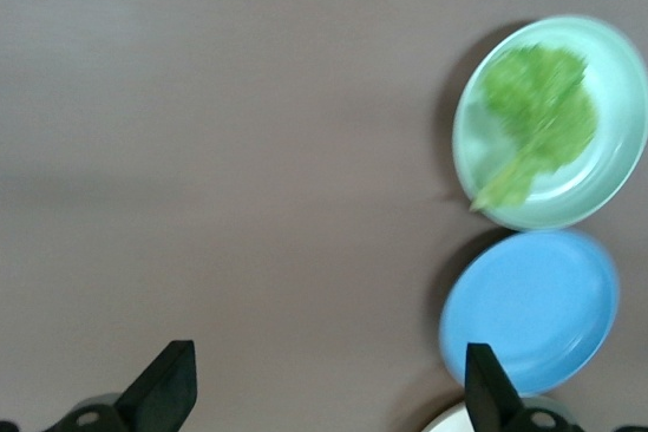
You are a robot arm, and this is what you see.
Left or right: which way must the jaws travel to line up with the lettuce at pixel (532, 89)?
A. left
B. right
B. right
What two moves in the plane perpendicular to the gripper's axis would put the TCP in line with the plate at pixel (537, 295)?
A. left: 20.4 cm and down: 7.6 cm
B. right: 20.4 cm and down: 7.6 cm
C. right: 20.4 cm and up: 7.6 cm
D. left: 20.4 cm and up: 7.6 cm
B. right: 20.4 cm and down: 7.6 cm
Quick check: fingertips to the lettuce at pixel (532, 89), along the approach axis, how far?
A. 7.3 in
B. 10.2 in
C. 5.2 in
B. 10.2 in
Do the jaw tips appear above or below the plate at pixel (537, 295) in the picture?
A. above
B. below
B. below
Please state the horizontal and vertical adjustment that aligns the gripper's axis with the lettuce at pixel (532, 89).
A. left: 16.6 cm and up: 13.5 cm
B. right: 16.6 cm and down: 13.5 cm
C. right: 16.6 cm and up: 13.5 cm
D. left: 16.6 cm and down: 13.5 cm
C. right: 16.6 cm and up: 13.5 cm
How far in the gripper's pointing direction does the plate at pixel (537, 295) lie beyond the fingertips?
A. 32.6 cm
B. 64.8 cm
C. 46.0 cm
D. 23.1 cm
A. 32.6 cm
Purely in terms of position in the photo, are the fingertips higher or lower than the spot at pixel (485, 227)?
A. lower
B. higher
A. lower
